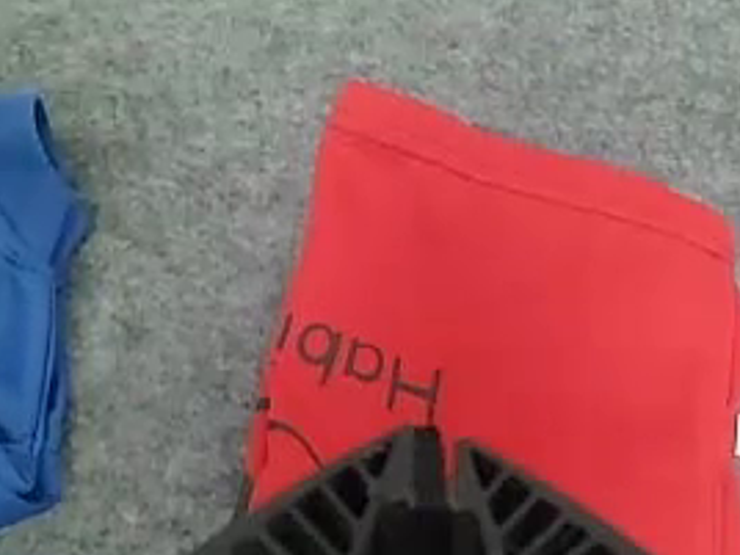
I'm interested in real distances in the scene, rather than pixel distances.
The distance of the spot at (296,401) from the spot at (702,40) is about 233 millimetres.
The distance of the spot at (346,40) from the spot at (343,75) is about 15 millimetres.
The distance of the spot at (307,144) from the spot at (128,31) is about 68 millimetres.
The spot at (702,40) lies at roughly 482 millimetres from the camera.
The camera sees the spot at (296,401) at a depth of 363 millimetres.
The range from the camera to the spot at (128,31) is 419 millimetres.
